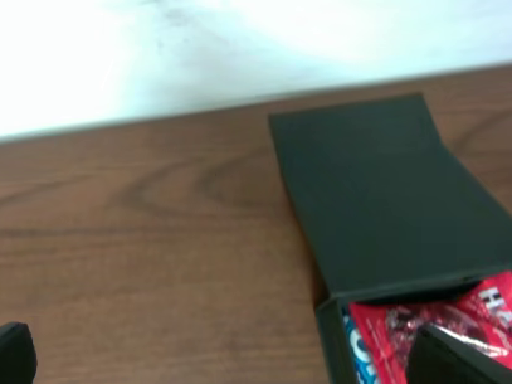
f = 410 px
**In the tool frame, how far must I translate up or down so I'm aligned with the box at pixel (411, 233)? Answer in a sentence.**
The up/down offset of the box at pixel (411, 233) from the tool axis, in the end effector's frame, is 0.13 meters down.

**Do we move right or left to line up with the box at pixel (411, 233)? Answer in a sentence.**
Aligning the TCP with the box requires a shift to the right.

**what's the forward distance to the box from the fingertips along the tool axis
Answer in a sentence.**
The forward offset of the box from the gripper's fingertips along the tool axis is 0.27 meters.

